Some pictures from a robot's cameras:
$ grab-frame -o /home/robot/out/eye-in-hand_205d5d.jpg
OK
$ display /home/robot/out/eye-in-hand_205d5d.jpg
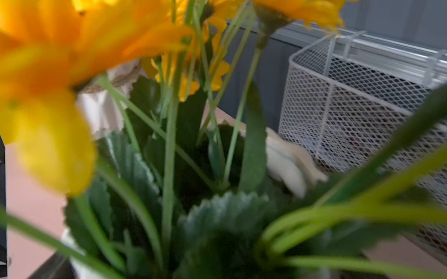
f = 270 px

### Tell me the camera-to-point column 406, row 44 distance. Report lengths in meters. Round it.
0.30 m

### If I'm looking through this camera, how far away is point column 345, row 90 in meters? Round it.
0.25 m

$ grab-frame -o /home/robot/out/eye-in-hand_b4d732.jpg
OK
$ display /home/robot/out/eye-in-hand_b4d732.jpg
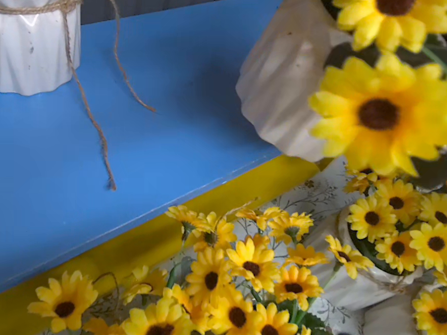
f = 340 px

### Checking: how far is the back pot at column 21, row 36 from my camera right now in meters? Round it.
0.21 m

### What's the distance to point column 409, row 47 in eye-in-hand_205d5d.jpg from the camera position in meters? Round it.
0.29 m

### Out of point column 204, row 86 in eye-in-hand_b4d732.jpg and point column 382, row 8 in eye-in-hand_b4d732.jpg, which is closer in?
point column 382, row 8 in eye-in-hand_b4d732.jpg

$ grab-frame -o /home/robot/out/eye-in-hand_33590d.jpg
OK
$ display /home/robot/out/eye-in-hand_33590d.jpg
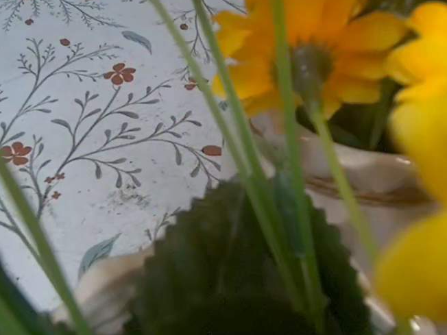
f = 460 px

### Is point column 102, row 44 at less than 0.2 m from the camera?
nope

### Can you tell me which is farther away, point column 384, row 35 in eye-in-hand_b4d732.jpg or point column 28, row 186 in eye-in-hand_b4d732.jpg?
point column 28, row 186 in eye-in-hand_b4d732.jpg

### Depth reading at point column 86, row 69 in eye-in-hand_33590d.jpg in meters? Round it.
0.28 m

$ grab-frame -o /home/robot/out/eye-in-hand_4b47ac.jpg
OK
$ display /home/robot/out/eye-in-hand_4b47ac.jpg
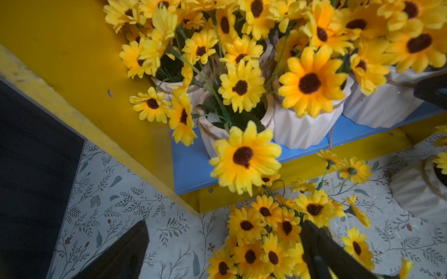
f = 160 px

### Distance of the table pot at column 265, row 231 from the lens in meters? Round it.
0.15 m

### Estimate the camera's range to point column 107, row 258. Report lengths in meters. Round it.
0.07 m

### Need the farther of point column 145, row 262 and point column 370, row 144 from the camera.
point column 370, row 144

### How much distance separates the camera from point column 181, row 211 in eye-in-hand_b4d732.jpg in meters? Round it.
0.25 m

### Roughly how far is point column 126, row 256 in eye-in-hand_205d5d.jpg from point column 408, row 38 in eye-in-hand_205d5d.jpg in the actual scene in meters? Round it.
0.36 m

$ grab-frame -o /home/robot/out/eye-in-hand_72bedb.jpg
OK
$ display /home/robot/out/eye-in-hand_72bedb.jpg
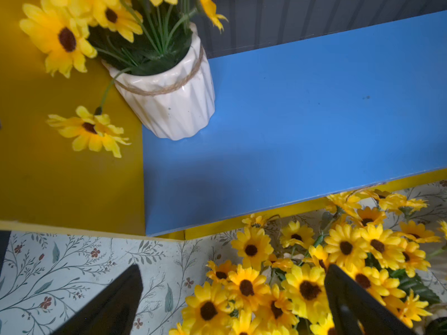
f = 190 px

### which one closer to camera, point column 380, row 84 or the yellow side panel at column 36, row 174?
the yellow side panel at column 36, row 174

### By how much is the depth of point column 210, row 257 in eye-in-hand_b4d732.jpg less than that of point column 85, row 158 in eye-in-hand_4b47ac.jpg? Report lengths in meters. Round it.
0.20 m

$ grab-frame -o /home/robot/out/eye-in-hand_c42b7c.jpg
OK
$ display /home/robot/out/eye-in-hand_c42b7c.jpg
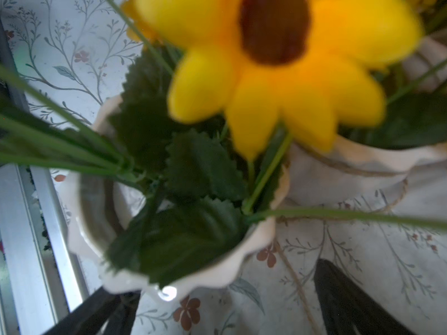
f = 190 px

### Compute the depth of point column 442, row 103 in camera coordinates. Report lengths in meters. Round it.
0.07 m

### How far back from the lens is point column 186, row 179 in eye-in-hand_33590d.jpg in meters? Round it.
0.22 m

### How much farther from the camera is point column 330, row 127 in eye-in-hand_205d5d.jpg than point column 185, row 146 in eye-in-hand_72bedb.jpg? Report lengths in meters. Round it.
0.07 m

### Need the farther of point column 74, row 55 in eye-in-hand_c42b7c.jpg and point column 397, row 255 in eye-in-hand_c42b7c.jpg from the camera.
point column 74, row 55 in eye-in-hand_c42b7c.jpg

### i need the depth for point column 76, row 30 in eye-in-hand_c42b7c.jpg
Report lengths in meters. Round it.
0.21 m

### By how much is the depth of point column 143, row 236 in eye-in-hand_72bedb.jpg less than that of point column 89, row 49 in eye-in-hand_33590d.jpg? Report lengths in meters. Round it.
0.11 m

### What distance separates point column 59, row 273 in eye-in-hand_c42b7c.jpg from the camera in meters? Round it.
0.14 m

